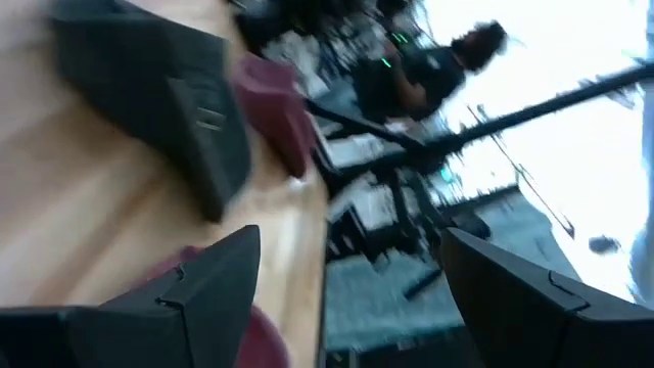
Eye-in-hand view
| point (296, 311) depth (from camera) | 43.3 centimetres |
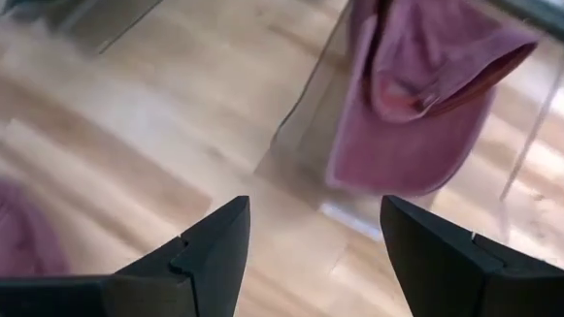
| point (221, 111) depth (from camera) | 32.9 centimetres |
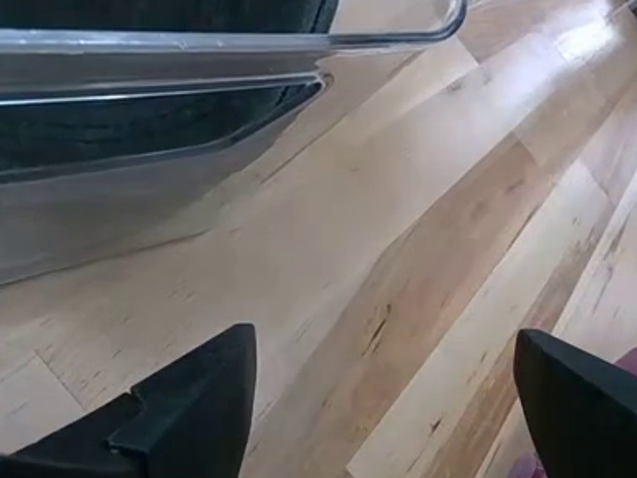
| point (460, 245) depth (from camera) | 24.8 centimetres |
